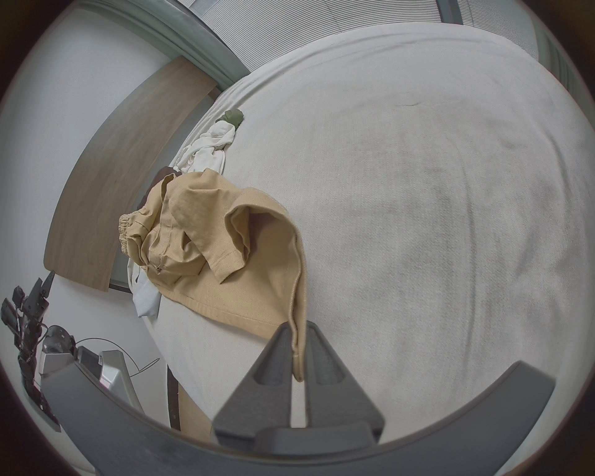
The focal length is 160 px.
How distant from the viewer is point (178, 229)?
0.574 ft

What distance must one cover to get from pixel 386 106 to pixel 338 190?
13.8 cm

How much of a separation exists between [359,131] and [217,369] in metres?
0.326

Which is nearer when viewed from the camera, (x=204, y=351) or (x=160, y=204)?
(x=204, y=351)

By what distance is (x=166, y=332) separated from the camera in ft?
0.756

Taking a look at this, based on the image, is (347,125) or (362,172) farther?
(347,125)

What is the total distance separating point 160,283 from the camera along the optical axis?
0.244 meters

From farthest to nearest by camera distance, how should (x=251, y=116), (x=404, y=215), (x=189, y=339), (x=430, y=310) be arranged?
(x=251, y=116) > (x=189, y=339) > (x=404, y=215) > (x=430, y=310)

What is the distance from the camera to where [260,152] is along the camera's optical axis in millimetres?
245

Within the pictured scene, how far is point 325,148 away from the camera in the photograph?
0.174 metres

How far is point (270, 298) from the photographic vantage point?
129 millimetres

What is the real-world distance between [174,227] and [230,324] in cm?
14.1

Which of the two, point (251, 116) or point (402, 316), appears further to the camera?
point (251, 116)

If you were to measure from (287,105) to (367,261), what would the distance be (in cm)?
32.4

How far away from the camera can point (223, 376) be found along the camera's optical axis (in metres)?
0.140

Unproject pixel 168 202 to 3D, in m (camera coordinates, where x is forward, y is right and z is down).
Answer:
(0.153, -0.149, -0.042)

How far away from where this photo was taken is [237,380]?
13.0cm

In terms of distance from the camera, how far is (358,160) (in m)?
0.147

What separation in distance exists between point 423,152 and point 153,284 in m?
0.495

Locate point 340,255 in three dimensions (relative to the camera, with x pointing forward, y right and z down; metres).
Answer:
(0.124, 0.034, 0.013)

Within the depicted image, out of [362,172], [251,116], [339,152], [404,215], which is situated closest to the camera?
[404,215]

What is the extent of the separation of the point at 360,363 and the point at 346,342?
0.018 m

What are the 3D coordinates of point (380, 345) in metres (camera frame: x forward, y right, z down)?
(0.088, 0.056, 0.072)
